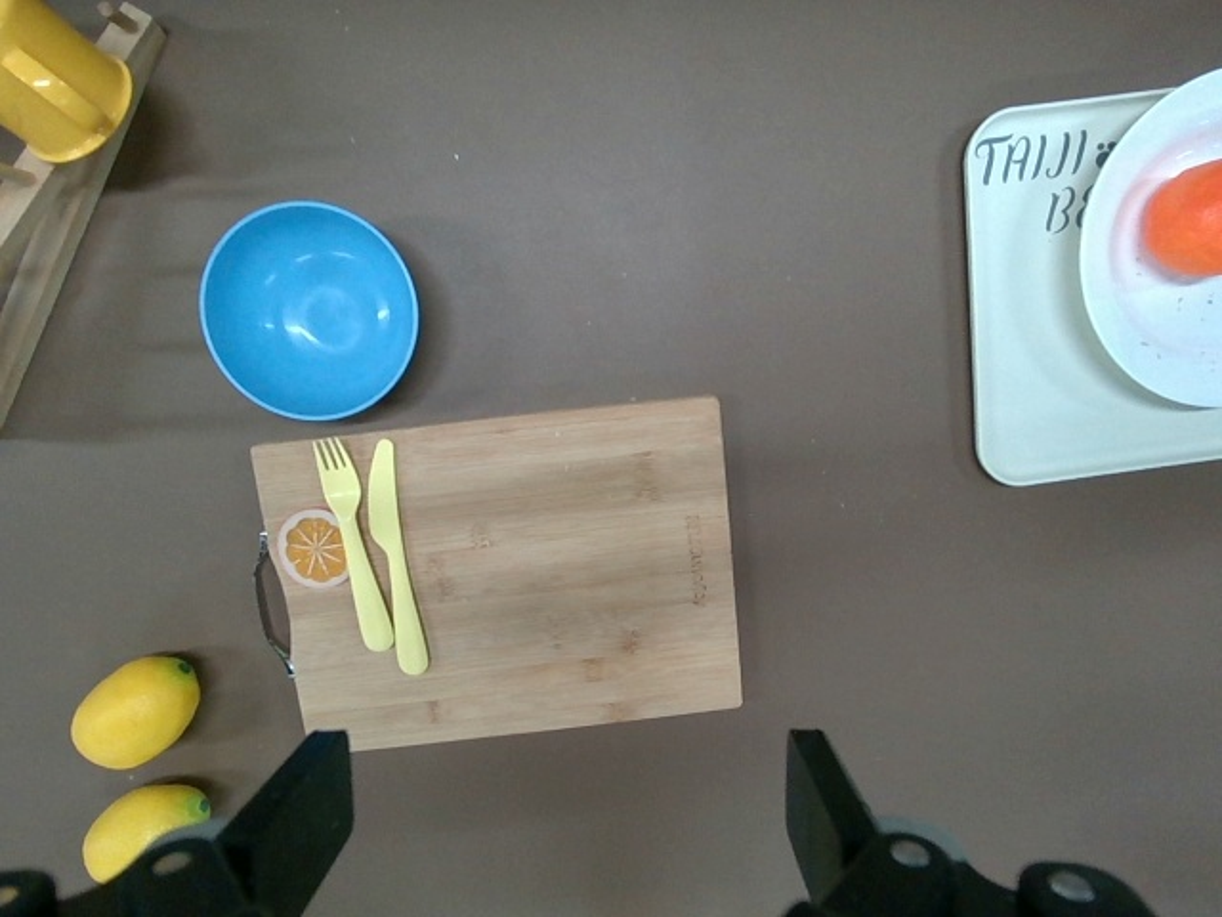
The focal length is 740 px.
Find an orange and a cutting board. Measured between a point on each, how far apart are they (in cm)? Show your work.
Orange: pixel (1180, 230), depth ≈ 48.9 cm
Cutting board: pixel (566, 533), depth ≈ 53.2 cm
Offset across the image ≈ 46.1 cm
Depth offset = 53.2 − 48.9 = 4.3 cm
Straight-line distance = √(offset across the image² + depth offset²) = √(46.1² + 4.3²) = 46.3 cm
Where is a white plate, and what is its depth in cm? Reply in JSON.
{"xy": [1156, 319], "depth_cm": 53.5}
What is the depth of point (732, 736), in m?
0.576
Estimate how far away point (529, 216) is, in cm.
50.6
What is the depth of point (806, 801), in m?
0.132
